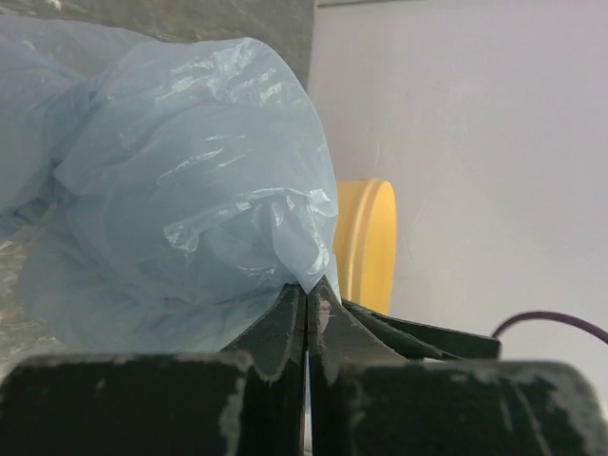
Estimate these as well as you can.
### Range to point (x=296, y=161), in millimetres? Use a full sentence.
The photo places point (x=296, y=161) at a depth of 147 mm.

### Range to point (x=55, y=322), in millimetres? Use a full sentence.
The photo places point (x=55, y=322) at a depth of 156 mm.

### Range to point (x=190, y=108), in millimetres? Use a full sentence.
The photo places point (x=190, y=108) at a depth of 142 mm.

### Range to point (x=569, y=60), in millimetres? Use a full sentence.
The photo places point (x=569, y=60) at a depth of 768 mm.

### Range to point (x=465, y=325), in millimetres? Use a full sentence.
The photo places point (x=465, y=325) at a depth of 792 mm.

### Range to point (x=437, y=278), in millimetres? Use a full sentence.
The photo places point (x=437, y=278) at a depth of 814 mm.

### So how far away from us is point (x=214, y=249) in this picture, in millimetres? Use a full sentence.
In camera coordinates, point (x=214, y=249) has a depth of 132 mm.

